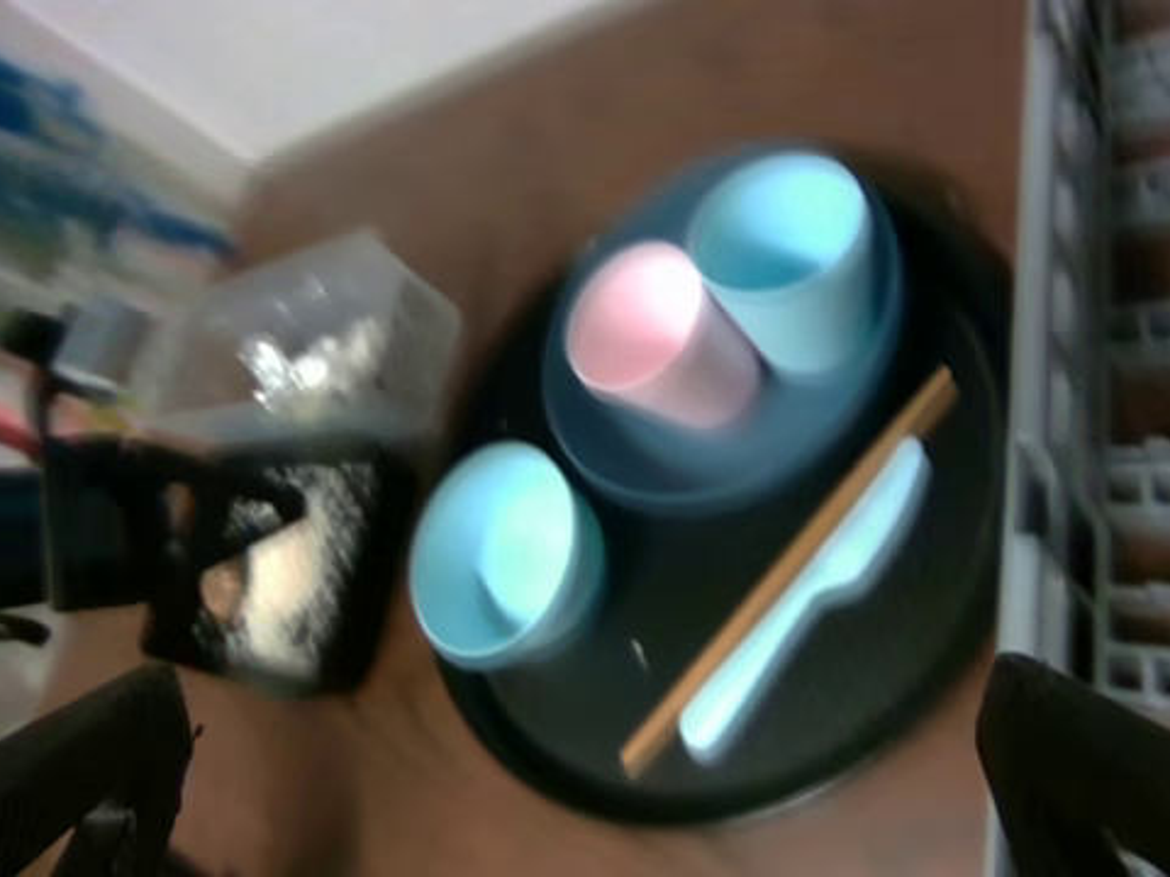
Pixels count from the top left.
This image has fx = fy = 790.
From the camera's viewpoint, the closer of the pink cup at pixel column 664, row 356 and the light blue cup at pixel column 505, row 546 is the pink cup.
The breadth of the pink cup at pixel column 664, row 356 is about 6.7 cm.
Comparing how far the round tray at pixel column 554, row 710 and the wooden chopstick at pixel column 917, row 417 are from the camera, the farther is the round tray.
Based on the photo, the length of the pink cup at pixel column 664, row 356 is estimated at 9.8 cm.
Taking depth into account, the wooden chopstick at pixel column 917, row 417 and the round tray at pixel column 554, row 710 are 23.8 cm apart.
